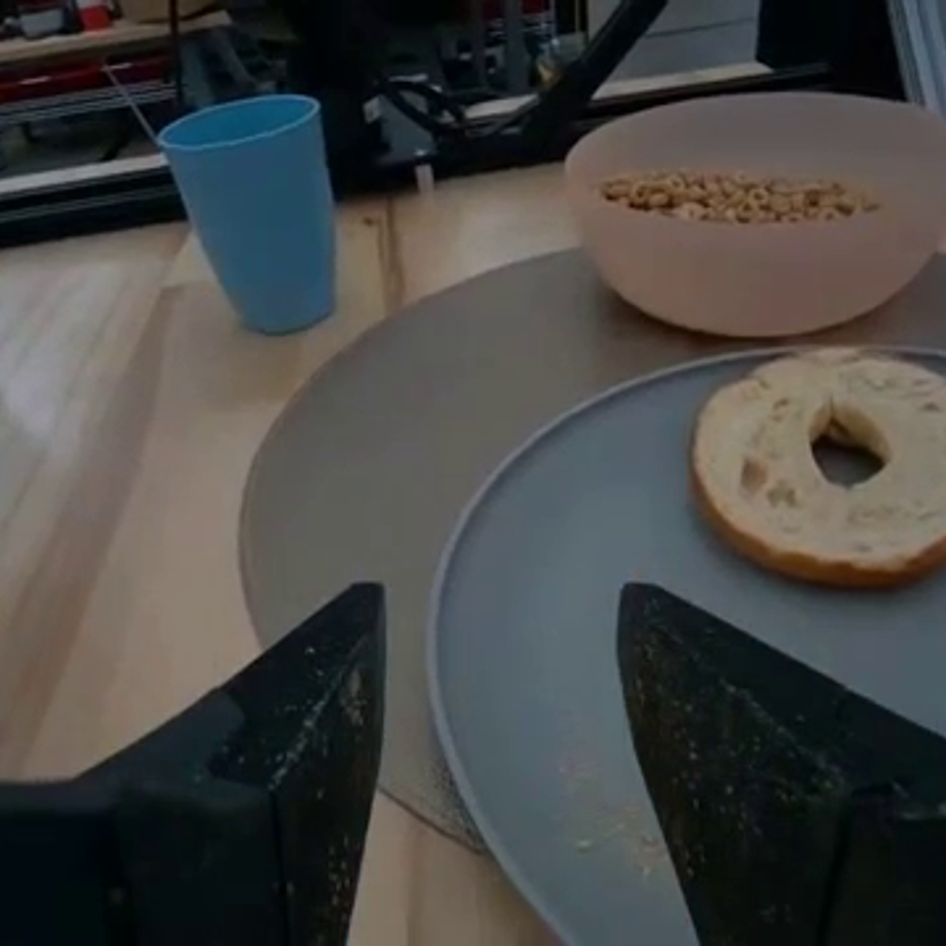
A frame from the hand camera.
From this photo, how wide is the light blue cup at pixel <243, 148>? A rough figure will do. Looks like 7 centimeters.
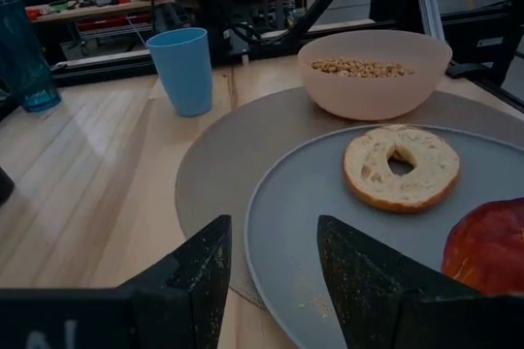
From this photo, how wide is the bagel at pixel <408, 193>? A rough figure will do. Looks like 9 centimeters.
